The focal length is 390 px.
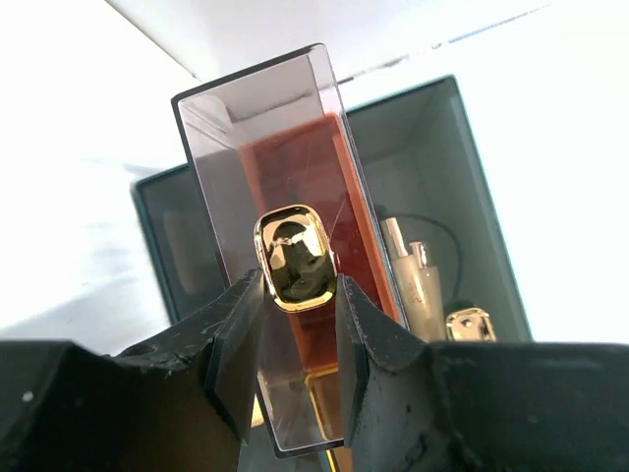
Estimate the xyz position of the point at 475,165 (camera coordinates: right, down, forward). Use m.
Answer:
(0.104, -0.048, 0.250)

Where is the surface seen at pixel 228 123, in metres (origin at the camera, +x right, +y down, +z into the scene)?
(-0.033, -0.045, 0.148)

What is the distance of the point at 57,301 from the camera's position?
182 mm

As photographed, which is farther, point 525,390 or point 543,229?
point 543,229

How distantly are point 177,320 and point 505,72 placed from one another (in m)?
0.585

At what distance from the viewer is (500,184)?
0.591 meters

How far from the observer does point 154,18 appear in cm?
36.0

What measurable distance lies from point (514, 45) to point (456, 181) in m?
0.461

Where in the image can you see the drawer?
(280, 147)

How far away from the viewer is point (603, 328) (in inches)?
22.64

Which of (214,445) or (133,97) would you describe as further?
(133,97)

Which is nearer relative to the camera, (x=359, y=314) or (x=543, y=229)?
(x=359, y=314)

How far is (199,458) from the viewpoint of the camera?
0.070 meters

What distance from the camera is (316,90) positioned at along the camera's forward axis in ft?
0.471

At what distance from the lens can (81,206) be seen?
21.8cm

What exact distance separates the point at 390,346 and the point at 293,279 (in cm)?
6.4

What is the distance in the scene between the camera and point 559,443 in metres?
0.029

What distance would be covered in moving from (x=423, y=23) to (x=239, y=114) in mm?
485
